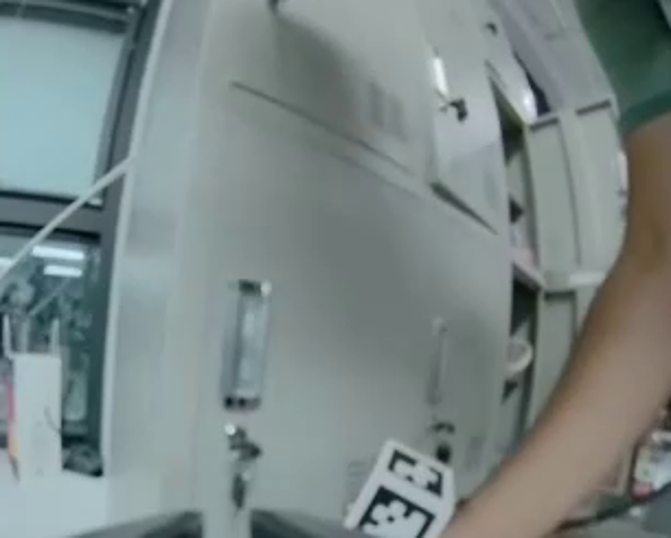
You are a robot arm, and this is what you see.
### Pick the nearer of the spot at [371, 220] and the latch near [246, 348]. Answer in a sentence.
The latch near [246, 348] sits closer.

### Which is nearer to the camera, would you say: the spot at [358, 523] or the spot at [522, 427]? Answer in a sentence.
That would be the spot at [358, 523].

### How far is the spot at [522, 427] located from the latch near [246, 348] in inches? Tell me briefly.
Best guess: 33.1 in.

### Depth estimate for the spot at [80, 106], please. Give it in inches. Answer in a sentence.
The depth is 30.4 in.

